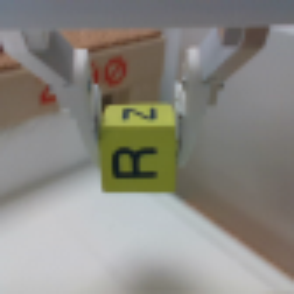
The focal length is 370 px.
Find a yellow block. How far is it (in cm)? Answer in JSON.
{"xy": [138, 148], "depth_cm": 19.2}
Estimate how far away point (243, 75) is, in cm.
26.7
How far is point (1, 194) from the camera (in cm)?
28.1
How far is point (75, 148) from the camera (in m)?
0.31
